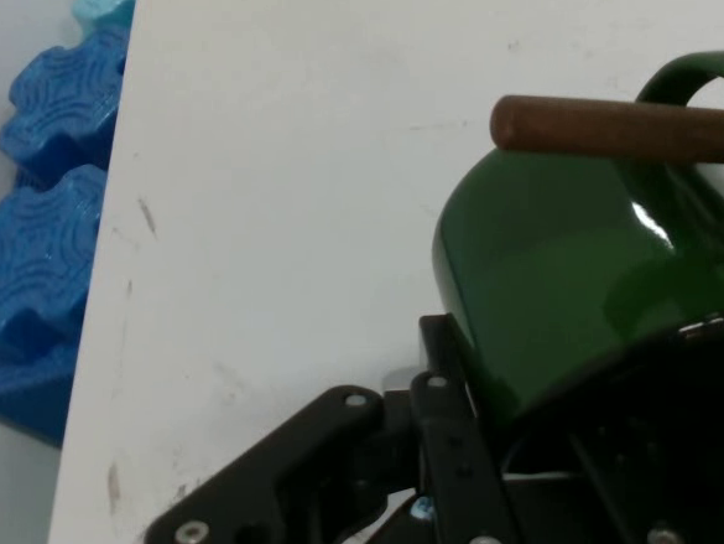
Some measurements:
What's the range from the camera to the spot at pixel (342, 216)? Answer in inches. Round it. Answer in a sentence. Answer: The estimated depth of the spot at pixel (342, 216) from the camera is 14 inches.
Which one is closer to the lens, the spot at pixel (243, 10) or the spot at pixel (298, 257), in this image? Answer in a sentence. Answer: From the camera's viewpoint, the closer of the spot at pixel (243, 10) and the spot at pixel (298, 257) is the spot at pixel (298, 257).
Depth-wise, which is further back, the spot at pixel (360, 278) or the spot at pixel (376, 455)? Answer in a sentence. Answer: Depth comparison of the spot at pixel (360, 278) and the spot at pixel (376, 455): the farther is the spot at pixel (360, 278).
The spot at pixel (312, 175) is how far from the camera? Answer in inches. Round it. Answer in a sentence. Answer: Measured from the camera, the spot at pixel (312, 175) is 15 inches away.
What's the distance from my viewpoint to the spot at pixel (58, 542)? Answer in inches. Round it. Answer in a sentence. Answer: The spot at pixel (58, 542) lies at roughly 13 inches from the camera.
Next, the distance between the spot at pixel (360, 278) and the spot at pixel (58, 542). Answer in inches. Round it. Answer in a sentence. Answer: The distance separating the spot at pixel (360, 278) and the spot at pixel (58, 542) is roughly 7 inches.
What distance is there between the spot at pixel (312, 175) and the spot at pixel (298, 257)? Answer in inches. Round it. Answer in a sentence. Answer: The estimated distance from the spot at pixel (298, 257) to the spot at pixel (312, 175) is 2 inches.
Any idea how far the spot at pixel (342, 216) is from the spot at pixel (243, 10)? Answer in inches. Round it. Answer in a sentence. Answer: The 3D distance between the spot at pixel (342, 216) and the spot at pixel (243, 10) comes to 8 inches.
